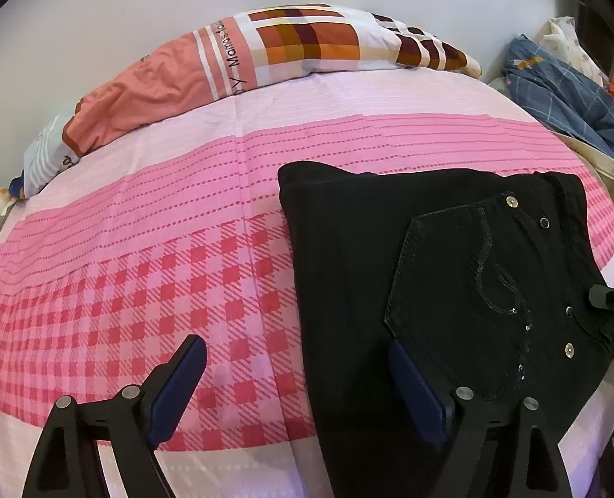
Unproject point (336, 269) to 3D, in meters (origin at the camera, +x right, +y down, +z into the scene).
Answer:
(0.014, 0.010, 0.121)

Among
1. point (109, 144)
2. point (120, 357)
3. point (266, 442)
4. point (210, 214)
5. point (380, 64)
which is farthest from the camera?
point (380, 64)

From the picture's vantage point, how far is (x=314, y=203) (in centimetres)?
13.9

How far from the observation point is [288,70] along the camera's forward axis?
14.05 inches

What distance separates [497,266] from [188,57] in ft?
1.53

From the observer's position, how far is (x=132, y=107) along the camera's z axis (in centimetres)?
31.2

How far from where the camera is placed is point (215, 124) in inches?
11.88

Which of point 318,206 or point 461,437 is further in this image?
point 318,206

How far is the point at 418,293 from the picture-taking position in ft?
0.37

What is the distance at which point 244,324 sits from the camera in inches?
6.08

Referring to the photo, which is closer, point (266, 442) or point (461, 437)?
point (461, 437)

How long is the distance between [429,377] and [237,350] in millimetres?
112

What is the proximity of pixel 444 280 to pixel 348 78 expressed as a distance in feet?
1.32

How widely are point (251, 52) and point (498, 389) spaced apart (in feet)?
1.52

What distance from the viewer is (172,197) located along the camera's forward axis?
0.23 metres

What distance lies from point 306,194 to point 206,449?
0.16 m

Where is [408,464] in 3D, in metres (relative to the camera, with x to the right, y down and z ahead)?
(0.044, 0.089, 0.076)

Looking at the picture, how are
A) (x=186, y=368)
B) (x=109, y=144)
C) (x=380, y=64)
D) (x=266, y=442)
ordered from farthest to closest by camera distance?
1. (x=380, y=64)
2. (x=109, y=144)
3. (x=266, y=442)
4. (x=186, y=368)

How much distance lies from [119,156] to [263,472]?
40.8 cm

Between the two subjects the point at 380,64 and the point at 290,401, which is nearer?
the point at 290,401

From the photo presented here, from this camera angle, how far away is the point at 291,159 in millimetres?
244

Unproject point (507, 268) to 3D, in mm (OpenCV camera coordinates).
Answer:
(113, 9, 115)

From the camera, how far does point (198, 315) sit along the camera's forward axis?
15.9 cm
